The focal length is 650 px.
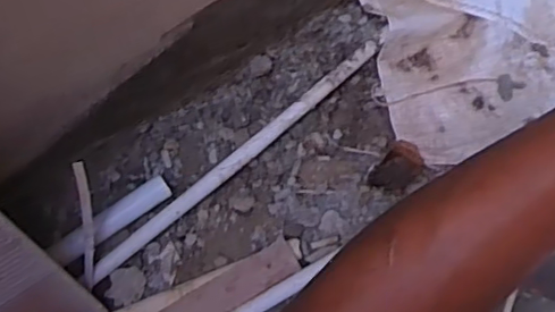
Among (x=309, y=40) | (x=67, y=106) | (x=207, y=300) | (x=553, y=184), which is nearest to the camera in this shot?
(x=553, y=184)

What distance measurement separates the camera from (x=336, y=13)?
714 millimetres

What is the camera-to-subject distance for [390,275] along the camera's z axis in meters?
0.291

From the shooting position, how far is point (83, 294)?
587 mm

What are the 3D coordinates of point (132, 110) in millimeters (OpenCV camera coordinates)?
(-140, -44, 621)

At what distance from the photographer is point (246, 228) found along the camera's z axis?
0.653m

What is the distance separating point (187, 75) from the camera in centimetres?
64.3

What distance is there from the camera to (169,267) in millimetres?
655

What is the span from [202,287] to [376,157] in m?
0.219

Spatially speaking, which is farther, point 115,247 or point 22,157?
point 115,247

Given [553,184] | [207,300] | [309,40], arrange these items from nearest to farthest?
[553,184] → [207,300] → [309,40]

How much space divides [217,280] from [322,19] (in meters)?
0.301

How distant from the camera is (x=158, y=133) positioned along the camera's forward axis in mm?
668

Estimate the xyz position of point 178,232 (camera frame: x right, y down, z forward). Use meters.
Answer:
(-0.101, 0.078, 0.660)

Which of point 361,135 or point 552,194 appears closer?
point 552,194

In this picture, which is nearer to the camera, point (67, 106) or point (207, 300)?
point (67, 106)

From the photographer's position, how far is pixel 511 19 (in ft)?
2.319

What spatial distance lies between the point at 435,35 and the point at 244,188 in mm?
263

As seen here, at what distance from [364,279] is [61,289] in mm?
355

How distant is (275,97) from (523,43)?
0.871ft

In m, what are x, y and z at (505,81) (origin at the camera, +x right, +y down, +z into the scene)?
(0.235, -0.077, 0.690)

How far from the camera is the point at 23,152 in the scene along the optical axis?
1.806 ft

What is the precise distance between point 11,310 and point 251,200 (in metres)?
0.254
